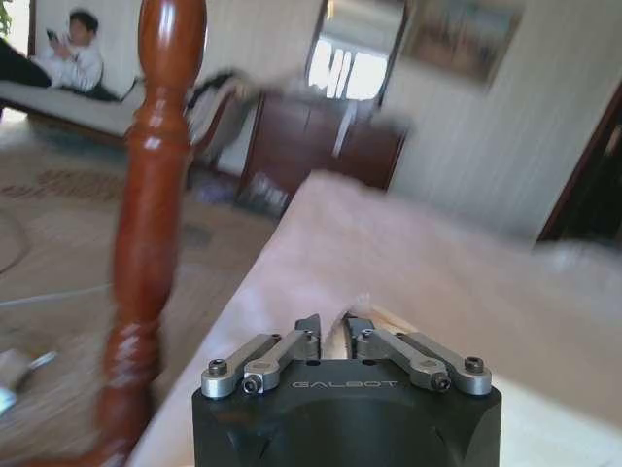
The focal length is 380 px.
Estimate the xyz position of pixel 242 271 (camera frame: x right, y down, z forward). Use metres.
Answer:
(-0.369, 0.176, 2.015)

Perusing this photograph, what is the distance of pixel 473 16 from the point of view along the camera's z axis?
3.041 meters

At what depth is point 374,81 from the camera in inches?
127.02

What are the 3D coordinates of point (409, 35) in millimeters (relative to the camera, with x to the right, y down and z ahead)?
(794, -1661, 3117)

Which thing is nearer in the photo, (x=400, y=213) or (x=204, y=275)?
(x=400, y=213)

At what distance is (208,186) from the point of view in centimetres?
311.7

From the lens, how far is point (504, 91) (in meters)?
3.208

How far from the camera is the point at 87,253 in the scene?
1.741 meters

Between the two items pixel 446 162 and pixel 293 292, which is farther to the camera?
pixel 446 162

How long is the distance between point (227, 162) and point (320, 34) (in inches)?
53.48

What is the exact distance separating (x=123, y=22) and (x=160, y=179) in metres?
3.569

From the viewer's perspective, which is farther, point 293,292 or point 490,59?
point 490,59

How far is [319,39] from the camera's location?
314.6 centimetres

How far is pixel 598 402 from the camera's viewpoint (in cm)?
61.4

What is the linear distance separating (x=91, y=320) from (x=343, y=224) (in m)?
0.972

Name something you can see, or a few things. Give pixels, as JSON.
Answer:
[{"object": "pale cloth", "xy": [353, 306]}]

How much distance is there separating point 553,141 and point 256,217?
104.01 inches

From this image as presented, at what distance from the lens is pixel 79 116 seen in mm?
2809
